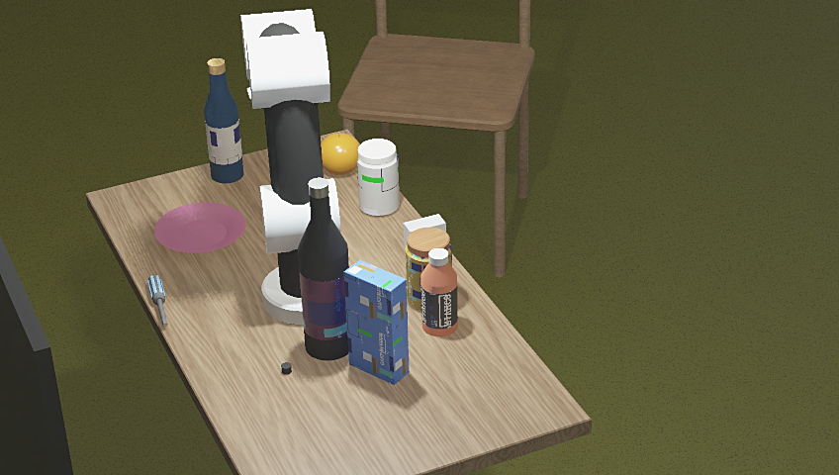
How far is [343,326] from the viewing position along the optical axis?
2621mm

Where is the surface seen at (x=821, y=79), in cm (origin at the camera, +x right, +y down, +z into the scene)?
(122.5, -48.1, 519.6)

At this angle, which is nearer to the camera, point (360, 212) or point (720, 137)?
point (360, 212)

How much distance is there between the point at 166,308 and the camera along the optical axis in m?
2.770

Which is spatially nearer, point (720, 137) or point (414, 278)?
point (414, 278)

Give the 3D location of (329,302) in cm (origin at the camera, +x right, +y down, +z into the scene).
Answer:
(-13.6, 9.8, 258.4)

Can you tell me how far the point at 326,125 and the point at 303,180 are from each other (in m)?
2.430

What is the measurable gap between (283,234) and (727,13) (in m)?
3.267

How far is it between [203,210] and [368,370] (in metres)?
0.542

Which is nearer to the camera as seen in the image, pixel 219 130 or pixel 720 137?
pixel 219 130

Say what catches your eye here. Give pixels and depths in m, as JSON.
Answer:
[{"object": "bottle", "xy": [323, 279], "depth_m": 2.559}]

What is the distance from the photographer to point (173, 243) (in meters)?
2.905

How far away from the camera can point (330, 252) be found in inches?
100.07

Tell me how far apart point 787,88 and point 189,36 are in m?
1.905

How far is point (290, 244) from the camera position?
8.706 feet

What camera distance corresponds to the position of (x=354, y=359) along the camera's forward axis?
262.1 cm

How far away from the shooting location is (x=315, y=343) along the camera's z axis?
8.640 ft

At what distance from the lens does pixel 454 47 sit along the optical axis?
443.7 cm
